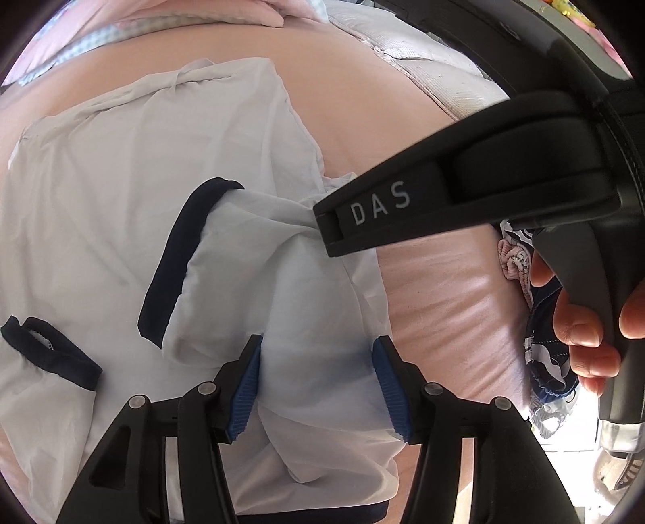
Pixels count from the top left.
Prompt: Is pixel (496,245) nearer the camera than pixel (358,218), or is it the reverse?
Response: pixel (358,218)

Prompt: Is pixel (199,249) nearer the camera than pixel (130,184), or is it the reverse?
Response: pixel (199,249)

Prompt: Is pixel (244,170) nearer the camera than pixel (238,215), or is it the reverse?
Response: pixel (238,215)

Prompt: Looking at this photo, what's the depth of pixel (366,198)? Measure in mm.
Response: 61

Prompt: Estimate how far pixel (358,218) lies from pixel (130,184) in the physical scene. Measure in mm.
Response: 172

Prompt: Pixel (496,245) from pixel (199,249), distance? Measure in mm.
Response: 292

